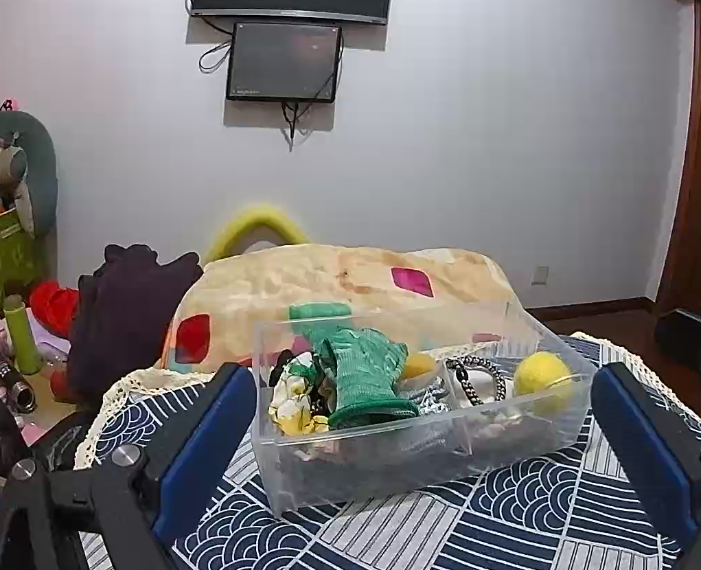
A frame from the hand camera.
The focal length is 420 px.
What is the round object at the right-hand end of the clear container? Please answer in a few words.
A yellow ball.
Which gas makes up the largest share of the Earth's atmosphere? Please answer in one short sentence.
Nitrogen makes up the largest share of the Earth's atmosphere.
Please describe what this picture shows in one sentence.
Two gripper jaws with blue pads frame a clear plastic container of assorted items on a blue-and-white patterned cloth, in a room with screens mounted on a pale wall.
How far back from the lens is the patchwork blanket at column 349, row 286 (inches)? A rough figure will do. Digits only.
32
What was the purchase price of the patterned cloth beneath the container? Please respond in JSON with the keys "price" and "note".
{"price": null, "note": "The price cannot be determined from the photo."}
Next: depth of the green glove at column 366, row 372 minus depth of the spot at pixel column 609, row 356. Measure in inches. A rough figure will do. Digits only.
-5
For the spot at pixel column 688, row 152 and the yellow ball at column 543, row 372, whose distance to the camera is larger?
spot at pixel column 688, row 152
